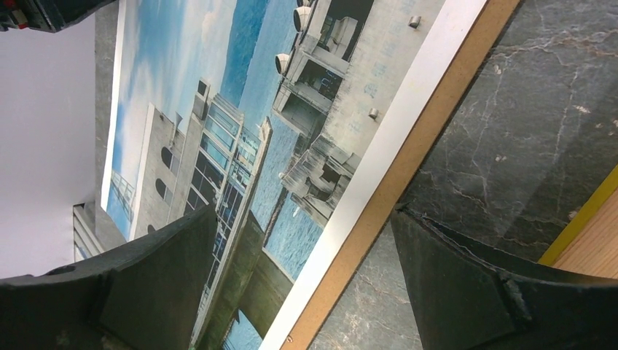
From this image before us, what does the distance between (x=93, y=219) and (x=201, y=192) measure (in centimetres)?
33.2

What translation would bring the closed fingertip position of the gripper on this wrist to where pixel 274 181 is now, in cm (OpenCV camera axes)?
(-1.9, -1.4, 4.9)

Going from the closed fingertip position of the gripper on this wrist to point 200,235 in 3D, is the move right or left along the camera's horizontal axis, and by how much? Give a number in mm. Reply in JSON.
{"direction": "left", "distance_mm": 41}

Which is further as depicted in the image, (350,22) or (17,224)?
(17,224)

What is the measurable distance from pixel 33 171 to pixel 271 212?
442 millimetres

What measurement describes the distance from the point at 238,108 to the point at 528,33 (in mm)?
159

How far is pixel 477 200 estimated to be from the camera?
129 millimetres

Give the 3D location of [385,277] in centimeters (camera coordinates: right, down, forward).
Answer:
(4.1, 5.2, 16.3)

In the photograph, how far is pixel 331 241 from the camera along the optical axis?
0.177m

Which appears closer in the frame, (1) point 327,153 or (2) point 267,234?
(1) point 327,153

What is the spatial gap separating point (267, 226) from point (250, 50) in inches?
4.42

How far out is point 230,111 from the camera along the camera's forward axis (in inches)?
8.45

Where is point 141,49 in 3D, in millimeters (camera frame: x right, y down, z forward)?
(-148, -113, 279)

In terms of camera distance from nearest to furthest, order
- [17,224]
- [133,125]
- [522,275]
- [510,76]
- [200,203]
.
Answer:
1. [522,275]
2. [510,76]
3. [200,203]
4. [133,125]
5. [17,224]

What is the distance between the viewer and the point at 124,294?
0.075 metres

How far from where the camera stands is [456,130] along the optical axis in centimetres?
13.0

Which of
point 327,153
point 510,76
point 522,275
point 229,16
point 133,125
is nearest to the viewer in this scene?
point 522,275

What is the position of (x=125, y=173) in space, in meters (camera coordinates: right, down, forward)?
(-0.199, -0.003, 0.343)

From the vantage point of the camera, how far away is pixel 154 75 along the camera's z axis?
0.272 meters

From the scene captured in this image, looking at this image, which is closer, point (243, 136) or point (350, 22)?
point (350, 22)

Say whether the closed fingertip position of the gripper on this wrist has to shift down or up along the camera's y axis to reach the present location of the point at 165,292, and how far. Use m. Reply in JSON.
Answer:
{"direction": "down", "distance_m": 0.019}

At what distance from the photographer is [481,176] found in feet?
0.417

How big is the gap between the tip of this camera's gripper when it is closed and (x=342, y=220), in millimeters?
30

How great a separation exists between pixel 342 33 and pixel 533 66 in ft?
0.270

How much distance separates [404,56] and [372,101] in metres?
0.024

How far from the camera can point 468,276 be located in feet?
0.265

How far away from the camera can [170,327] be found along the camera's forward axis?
99 mm
